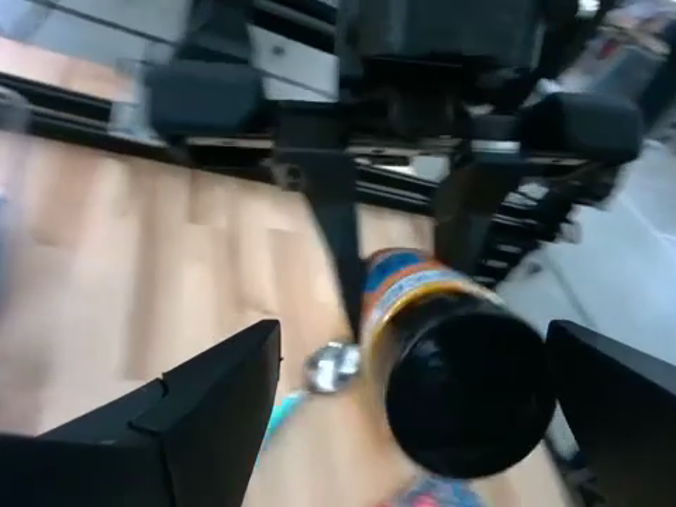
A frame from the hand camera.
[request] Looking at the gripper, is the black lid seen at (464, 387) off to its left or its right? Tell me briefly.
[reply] Measured against the claw, the black lid seen at (464, 387) lies right.
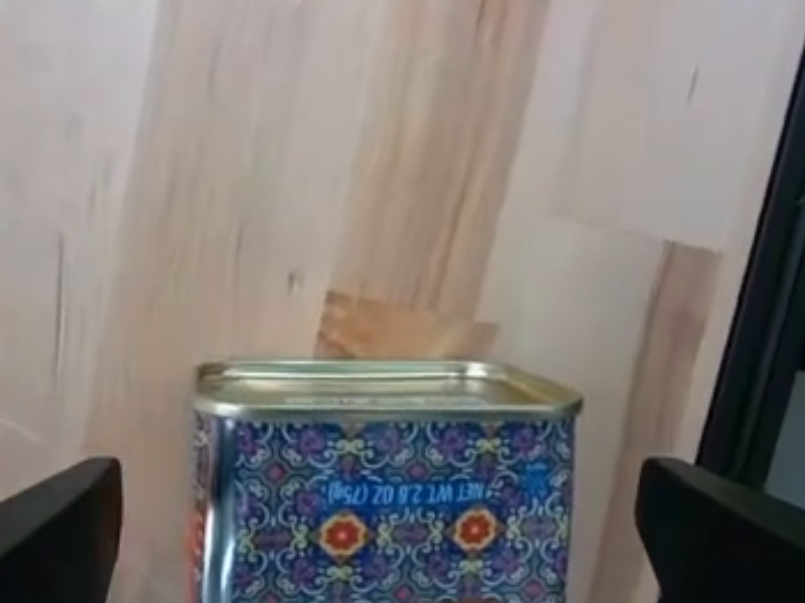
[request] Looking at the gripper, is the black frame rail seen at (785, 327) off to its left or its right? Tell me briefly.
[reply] Measured against the claw, the black frame rail seen at (785, 327) lies right.
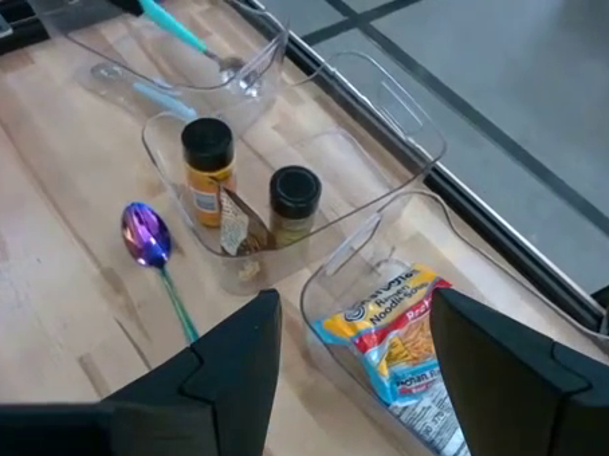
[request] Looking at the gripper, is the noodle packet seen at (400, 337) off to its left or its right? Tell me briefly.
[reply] Measured against the claw, the noodle packet seen at (400, 337) lies right.
